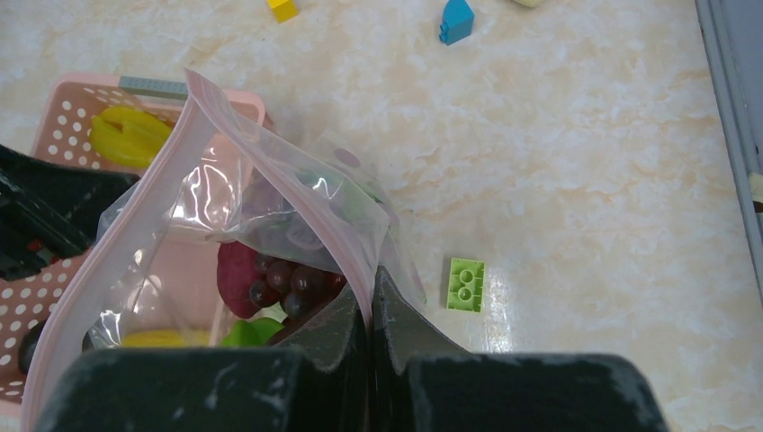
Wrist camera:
- The camera is staying still. Which way should the magenta sweet potato at column 236, row 274 move so it's centred from side to side in the photo? Return JSON.
- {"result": "right"}
- Is 3.6 inches forward too far, in the sense that the gripper's fingertips would go past the magenta sweet potato at column 236, row 274? Return JSON.
- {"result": true}
- The pinkish zipper at column 117, row 261 must be brought in line with the gripper. Does it move left or right in the image? Return JSON.
- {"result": "right"}
